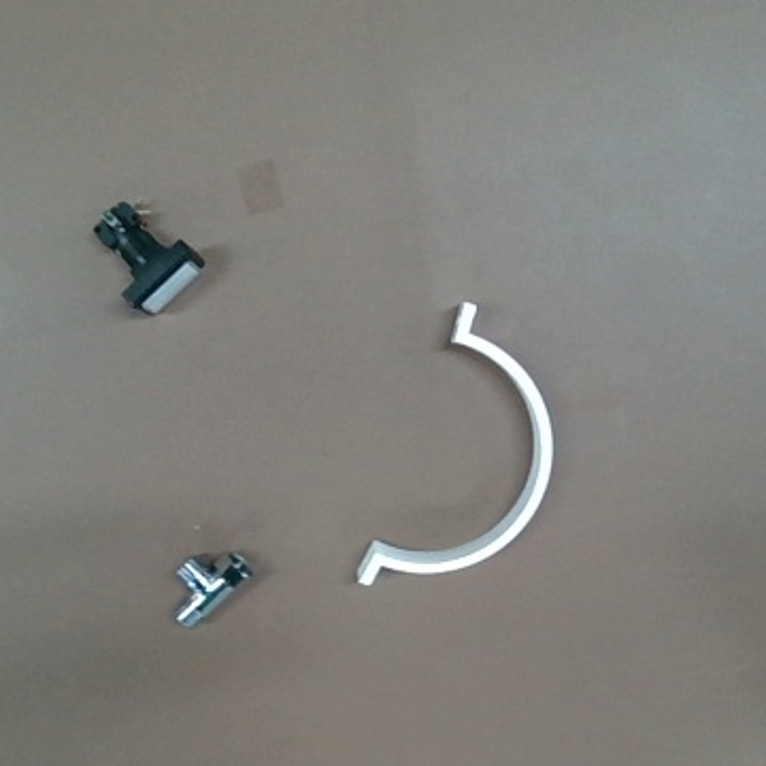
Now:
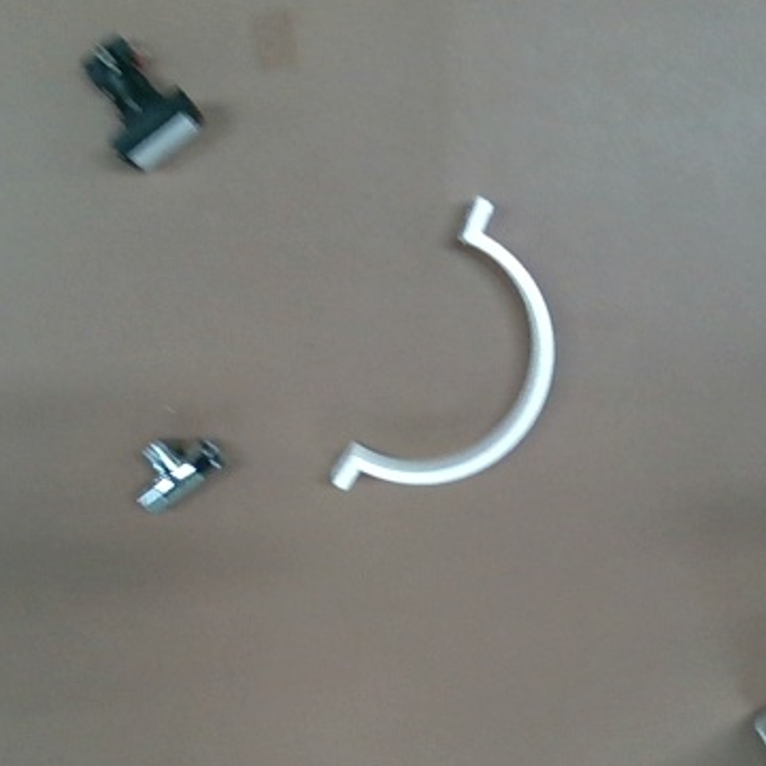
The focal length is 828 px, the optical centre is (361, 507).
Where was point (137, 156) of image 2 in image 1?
[146, 302]
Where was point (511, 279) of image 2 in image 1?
[504, 372]
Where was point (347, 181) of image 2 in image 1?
[341, 302]
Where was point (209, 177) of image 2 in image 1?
[214, 313]
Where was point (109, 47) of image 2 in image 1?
[115, 211]
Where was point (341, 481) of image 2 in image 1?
[366, 579]
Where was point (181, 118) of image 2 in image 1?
[184, 264]
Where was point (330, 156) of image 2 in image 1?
[323, 281]
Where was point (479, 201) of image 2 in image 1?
[465, 304]
